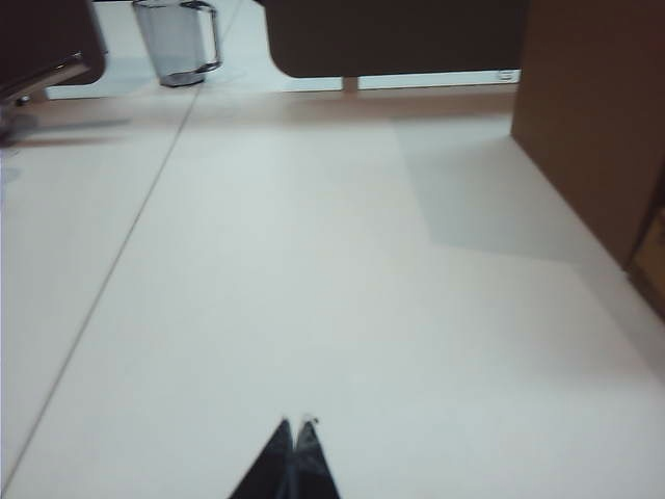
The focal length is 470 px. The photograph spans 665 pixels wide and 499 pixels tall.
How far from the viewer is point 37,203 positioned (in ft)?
1.33

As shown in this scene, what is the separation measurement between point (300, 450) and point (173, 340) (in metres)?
0.11

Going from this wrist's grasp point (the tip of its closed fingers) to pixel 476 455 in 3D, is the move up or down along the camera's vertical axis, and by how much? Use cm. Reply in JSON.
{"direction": "down", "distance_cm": 5.7}

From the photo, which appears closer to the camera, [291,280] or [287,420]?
[287,420]

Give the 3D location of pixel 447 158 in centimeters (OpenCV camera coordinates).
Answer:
(10.5, -9.1, 46.7)

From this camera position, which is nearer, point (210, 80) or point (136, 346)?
point (136, 346)

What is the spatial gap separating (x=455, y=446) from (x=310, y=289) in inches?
5.30

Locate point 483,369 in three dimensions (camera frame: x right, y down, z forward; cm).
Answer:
(7.8, 6.5, 25.9)

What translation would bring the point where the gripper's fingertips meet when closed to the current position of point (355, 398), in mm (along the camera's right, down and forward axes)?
(17, 39, 150)

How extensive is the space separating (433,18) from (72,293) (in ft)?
1.62

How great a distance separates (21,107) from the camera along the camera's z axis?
0.59 metres

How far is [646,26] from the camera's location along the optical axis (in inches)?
11.02

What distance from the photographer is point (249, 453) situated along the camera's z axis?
0.22m

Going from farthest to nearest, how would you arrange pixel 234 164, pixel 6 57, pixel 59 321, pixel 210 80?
pixel 210 80 → pixel 6 57 → pixel 234 164 → pixel 59 321

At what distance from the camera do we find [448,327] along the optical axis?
0.28 meters

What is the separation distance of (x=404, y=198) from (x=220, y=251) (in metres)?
0.16

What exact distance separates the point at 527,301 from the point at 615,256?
0.281 ft

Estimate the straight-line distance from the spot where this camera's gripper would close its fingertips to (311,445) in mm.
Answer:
141

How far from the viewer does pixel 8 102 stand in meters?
0.49

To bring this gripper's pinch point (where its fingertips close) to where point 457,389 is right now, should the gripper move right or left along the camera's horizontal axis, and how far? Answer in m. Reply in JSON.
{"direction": "right", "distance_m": 0.070}

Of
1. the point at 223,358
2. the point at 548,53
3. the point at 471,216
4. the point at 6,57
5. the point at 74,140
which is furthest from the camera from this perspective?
the point at 6,57

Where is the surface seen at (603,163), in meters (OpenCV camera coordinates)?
(0.187, -0.062, 0.339)

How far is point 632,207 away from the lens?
12.18 inches

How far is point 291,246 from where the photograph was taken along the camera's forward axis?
1.154ft

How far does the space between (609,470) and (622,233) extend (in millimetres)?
171

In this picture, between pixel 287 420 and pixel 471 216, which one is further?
pixel 471 216

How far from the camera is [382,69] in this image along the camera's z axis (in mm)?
605
